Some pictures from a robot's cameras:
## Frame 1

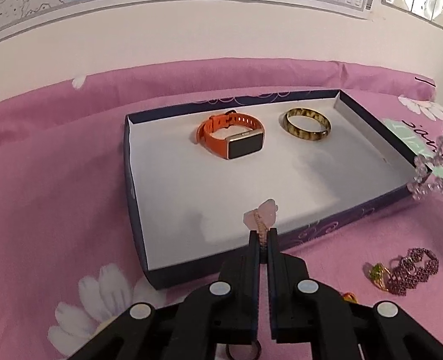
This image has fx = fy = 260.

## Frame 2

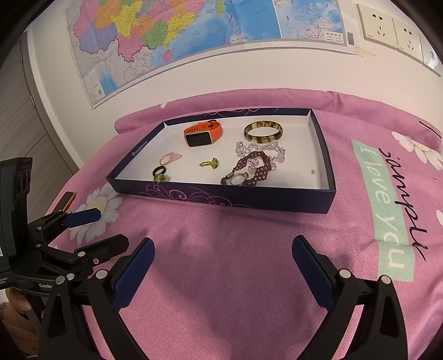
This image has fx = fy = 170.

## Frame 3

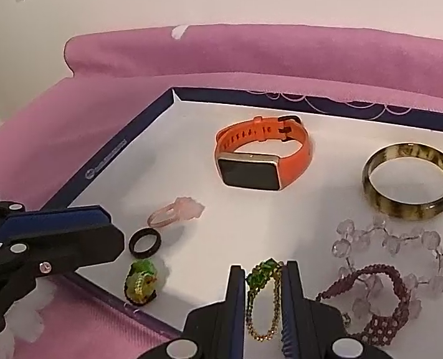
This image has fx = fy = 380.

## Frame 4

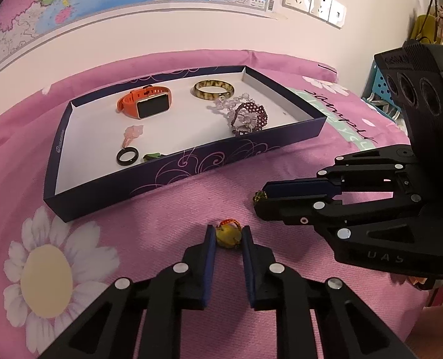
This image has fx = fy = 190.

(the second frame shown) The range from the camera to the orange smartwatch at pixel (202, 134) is 25.2 centimeters.
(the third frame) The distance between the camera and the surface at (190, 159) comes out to 29.3 centimeters.
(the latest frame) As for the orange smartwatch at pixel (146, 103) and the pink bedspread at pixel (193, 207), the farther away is the orange smartwatch.
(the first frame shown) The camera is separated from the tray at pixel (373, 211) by 20.7 centimeters.
